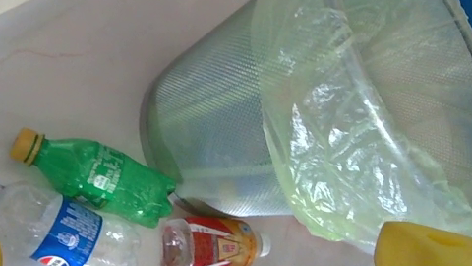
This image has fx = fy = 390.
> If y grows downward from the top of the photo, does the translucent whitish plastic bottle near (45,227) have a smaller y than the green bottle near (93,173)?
no
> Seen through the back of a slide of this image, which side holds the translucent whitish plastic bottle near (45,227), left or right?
right
